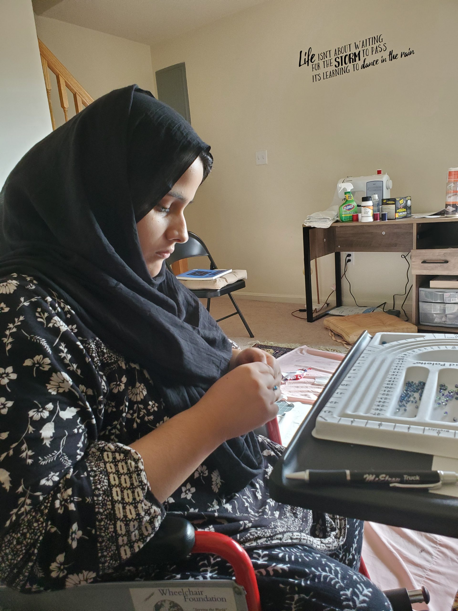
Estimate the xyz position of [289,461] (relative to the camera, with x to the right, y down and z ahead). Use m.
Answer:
(0.07, 0.18, 0.49)

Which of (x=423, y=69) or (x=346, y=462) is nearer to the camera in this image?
(x=346, y=462)

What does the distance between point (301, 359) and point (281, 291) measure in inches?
60.8

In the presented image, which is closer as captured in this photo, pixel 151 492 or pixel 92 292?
pixel 151 492

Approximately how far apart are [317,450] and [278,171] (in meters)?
3.49

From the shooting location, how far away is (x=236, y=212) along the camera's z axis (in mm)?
4090

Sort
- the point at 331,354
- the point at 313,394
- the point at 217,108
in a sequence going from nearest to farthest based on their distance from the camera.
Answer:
1. the point at 313,394
2. the point at 331,354
3. the point at 217,108

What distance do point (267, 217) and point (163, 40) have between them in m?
2.02

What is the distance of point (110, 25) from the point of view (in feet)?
12.3

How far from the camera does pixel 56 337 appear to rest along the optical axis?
21.8 inches

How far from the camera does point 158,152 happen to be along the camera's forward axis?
70 cm

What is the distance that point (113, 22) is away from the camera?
3.68m

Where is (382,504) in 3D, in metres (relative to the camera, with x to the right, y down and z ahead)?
(0.15, 0.19, 0.41)

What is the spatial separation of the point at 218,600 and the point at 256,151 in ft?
12.1

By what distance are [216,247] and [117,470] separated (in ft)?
12.8

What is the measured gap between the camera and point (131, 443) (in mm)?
594

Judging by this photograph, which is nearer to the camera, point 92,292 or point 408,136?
point 92,292

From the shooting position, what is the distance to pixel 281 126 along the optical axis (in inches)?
142

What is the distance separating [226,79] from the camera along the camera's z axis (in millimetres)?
3828

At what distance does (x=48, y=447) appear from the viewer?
1.60 feet

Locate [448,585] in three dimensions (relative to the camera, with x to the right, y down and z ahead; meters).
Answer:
(0.53, 0.68, 1.05)

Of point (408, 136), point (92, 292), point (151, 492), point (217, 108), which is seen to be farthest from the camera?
point (217, 108)

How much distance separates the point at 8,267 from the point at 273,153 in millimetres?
3417
